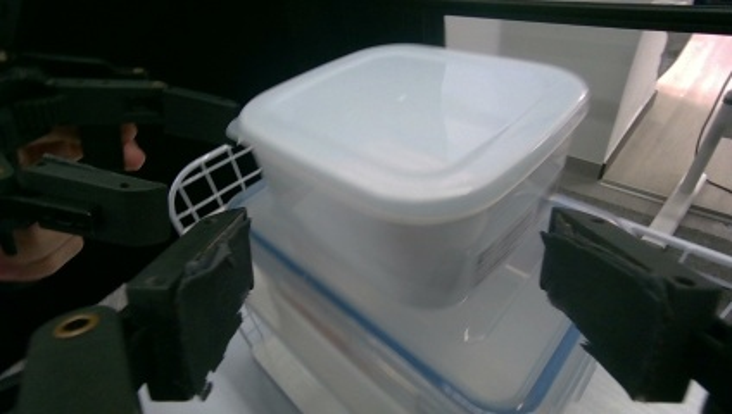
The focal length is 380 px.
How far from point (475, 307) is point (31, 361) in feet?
0.449

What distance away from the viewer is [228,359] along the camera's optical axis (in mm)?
446

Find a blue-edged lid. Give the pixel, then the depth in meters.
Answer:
(484, 345), 0.139 meters

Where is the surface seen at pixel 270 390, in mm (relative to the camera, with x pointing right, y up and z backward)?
(-104, -202, -410)

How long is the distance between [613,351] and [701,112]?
2375 millimetres

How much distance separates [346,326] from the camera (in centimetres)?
16.0

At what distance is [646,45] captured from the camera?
1.307 meters

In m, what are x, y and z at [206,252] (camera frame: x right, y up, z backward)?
(-0.033, -0.010, -0.077)

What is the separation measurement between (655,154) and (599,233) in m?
1.961

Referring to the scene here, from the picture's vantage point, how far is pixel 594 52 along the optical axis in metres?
1.323

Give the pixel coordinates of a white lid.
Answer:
(415, 140)

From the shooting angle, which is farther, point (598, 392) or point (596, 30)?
point (596, 30)

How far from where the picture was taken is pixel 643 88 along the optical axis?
1611mm

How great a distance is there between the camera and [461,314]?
0.495 feet

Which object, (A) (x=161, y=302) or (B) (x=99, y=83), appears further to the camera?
(B) (x=99, y=83)

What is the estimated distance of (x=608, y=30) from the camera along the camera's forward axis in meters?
1.251

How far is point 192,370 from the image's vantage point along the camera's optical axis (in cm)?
7.0

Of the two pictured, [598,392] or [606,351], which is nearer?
[606,351]

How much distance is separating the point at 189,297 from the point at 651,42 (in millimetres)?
1772
